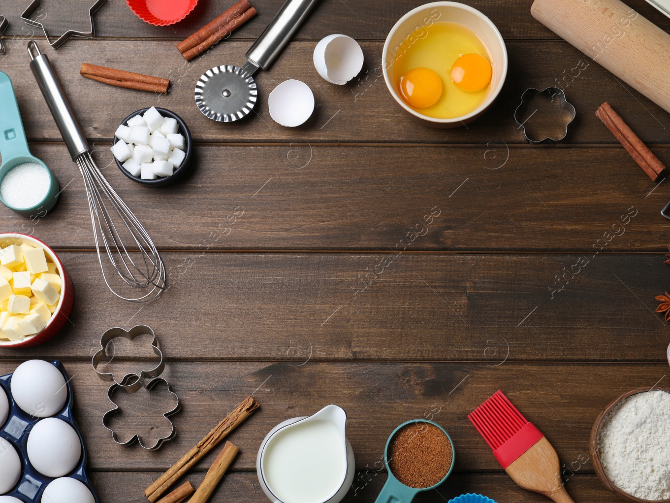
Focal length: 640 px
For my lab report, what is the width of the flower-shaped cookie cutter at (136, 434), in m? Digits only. 0.063
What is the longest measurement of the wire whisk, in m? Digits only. 0.248
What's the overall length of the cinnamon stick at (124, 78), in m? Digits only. 0.080
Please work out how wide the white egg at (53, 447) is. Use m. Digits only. 0.042
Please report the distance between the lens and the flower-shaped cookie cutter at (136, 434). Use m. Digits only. 0.535
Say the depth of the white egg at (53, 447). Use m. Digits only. 0.503
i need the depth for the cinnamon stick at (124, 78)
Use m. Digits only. 0.576
